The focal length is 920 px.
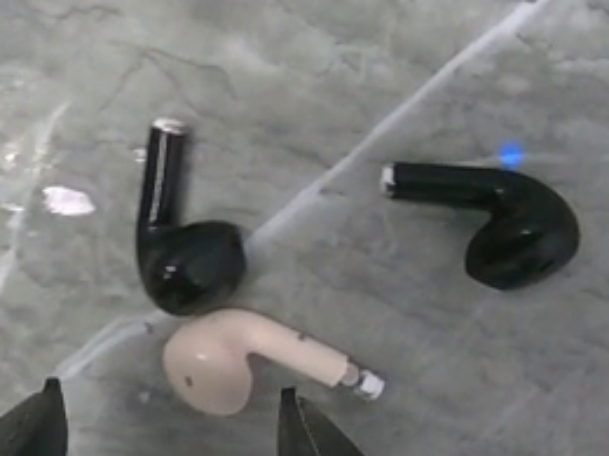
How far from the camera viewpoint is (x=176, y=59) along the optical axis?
0.15 meters

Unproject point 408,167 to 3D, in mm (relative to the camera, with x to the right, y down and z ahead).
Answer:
(16, -10, 153)

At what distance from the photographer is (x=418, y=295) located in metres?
0.16

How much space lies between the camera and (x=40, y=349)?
162 millimetres

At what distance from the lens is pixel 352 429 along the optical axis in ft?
0.55

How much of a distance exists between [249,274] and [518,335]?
1.87 inches

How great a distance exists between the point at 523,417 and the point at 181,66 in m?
0.09

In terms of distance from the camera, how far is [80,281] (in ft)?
0.52

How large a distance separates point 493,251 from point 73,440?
0.271 ft

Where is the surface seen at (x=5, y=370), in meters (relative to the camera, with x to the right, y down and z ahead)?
(-0.055, 0.026, 0.163)

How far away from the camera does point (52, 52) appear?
0.15 m

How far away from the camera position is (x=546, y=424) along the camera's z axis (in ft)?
0.55

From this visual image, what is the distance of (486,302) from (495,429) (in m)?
0.02

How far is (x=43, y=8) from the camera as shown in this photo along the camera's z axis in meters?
0.15

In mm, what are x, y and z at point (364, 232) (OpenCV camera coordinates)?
(10, 1, 158)

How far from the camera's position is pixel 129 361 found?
162 millimetres

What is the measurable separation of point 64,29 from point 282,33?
0.04 m
